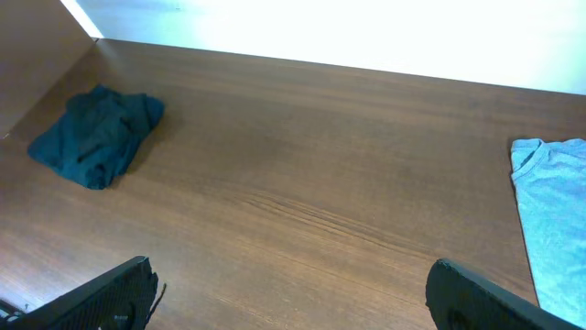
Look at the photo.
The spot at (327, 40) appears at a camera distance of 70.3 cm.
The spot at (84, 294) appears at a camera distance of 6.6 cm.
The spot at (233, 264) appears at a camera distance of 52.9 cm.
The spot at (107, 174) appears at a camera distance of 65.1 cm.
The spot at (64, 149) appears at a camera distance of 70.2 cm.
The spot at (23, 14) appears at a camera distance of 80.2 cm.
